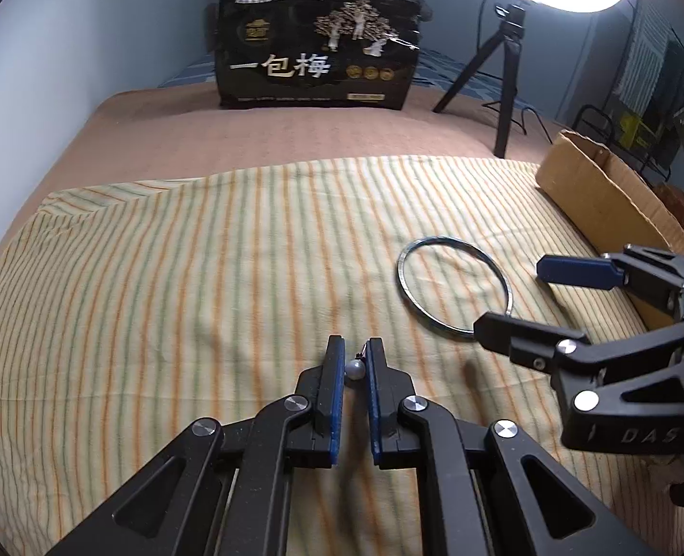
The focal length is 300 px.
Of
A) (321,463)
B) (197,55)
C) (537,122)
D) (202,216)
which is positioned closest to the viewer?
(321,463)

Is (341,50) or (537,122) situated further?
(537,122)

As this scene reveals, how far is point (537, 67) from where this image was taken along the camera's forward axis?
1208mm

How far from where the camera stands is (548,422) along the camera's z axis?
105mm

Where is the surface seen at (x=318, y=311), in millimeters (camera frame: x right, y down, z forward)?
(-11, 15, 134)

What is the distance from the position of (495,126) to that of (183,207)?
423mm

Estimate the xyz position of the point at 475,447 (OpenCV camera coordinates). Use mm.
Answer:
(36, 46, 64)

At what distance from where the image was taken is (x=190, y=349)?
0.11 metres

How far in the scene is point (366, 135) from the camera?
0.848 feet

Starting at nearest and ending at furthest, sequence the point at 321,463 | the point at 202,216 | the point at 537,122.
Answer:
the point at 321,463 → the point at 202,216 → the point at 537,122

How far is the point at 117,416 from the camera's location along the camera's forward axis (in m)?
0.09

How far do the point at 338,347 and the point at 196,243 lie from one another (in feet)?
0.32

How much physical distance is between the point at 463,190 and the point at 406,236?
0.08 metres

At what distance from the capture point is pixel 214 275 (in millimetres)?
138

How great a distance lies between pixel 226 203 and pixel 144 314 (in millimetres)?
86

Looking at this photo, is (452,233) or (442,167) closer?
(452,233)

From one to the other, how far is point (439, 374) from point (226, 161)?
20.9 cm

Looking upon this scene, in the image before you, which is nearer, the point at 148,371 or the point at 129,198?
the point at 148,371

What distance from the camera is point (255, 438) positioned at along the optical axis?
0.215ft

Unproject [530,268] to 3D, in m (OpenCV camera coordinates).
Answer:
(0.124, -0.006, 0.168)

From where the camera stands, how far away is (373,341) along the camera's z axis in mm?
117

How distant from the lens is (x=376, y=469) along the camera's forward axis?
3.68 inches

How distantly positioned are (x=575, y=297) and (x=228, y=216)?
9.13 inches
